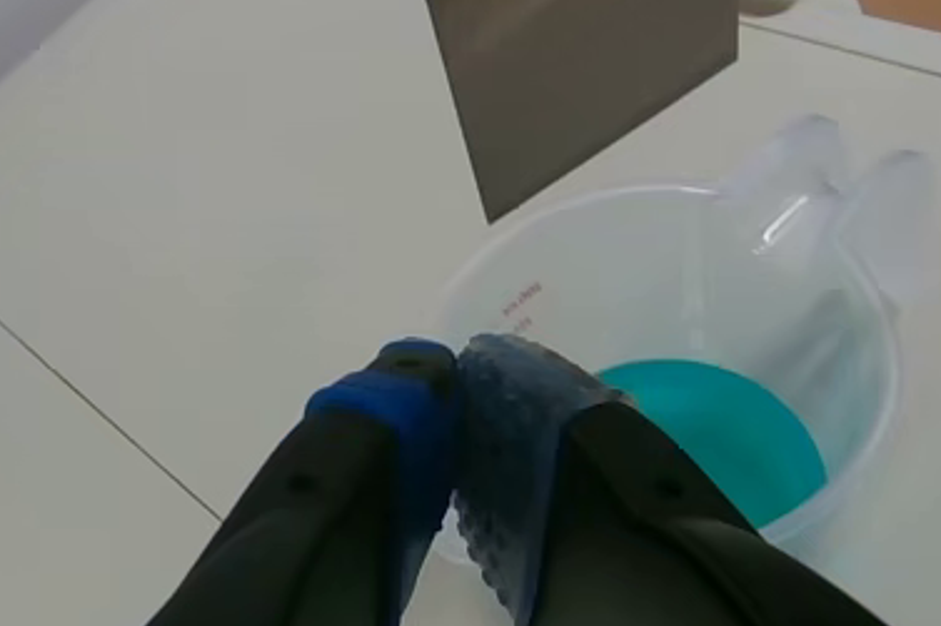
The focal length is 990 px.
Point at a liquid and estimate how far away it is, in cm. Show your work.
Position in the image: (735, 427)
Edge pixels: (660, 360), (805, 500)
Span in the image = √((805 - 660)² + (500 - 360)²) = 202 px
Real span ≈ 5.3 cm
Depth = focal length · real span / span in the image = 990 · 5.3 / 202 = 26.0 cm
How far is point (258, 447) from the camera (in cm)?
32.9
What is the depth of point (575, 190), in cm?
34.5
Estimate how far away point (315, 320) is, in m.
0.352
